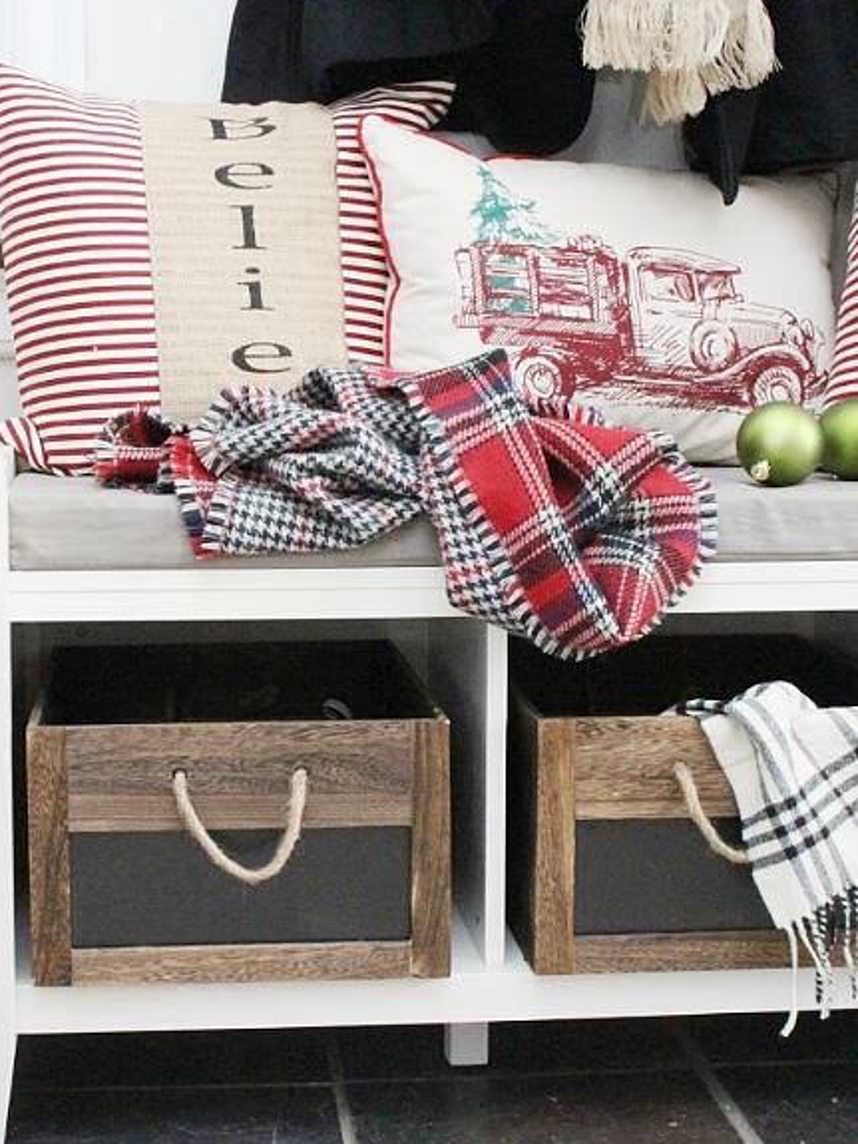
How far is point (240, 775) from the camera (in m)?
1.236
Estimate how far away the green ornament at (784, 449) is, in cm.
133.7
